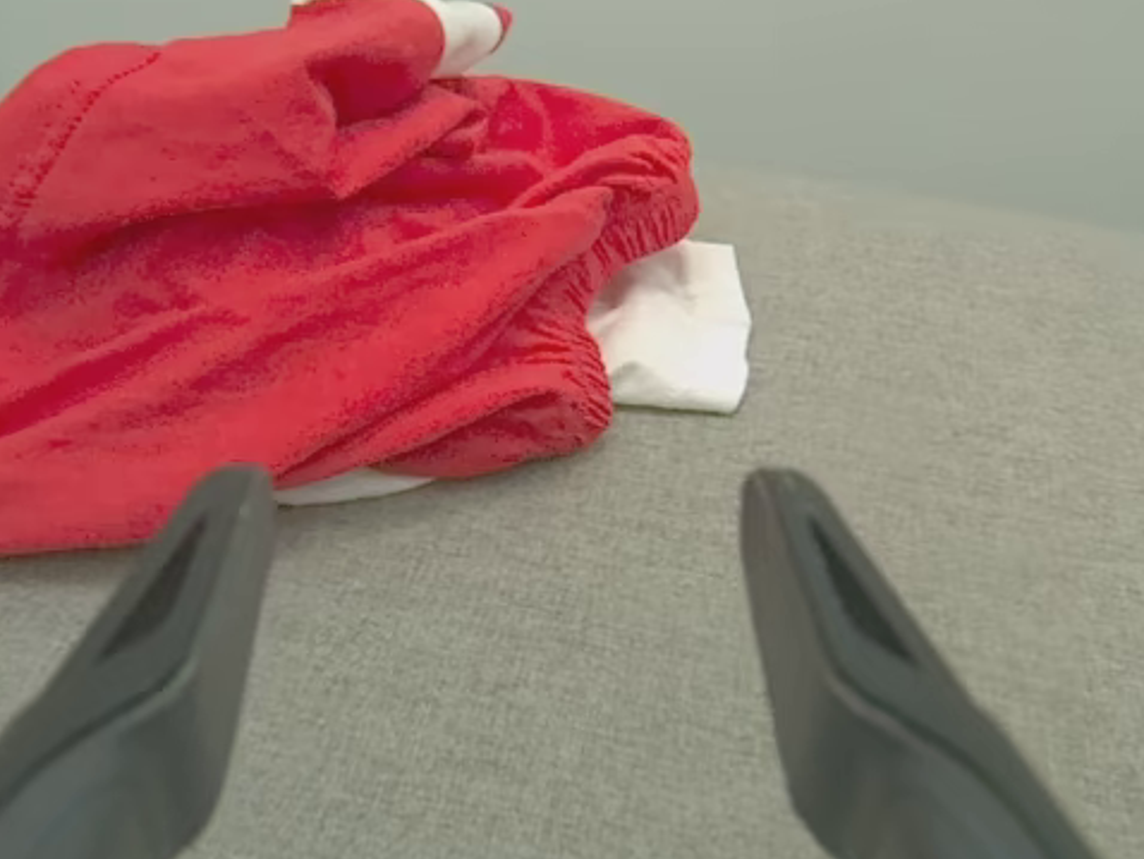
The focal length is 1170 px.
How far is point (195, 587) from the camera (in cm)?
9.3
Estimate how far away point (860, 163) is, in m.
0.711
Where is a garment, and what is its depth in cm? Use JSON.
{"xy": [262, 245], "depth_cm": 25.3}
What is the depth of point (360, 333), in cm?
24.9
